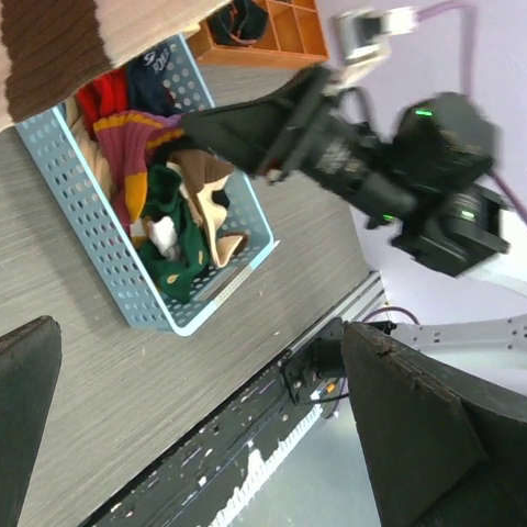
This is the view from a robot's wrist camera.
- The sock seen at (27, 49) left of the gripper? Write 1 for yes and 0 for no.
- 1
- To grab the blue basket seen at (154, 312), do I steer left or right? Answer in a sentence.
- Relative to my fingers, the blue basket is on my left.
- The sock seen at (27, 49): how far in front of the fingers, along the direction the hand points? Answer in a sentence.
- Moving straight along its axis, the tool tip reaches the level of the sock seen at (27, 49) after 9.4 centimeters.
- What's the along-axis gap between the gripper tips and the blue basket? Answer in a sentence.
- The forward distance from the fingertips along the tool axis to the blue basket is 19.0 centimeters.
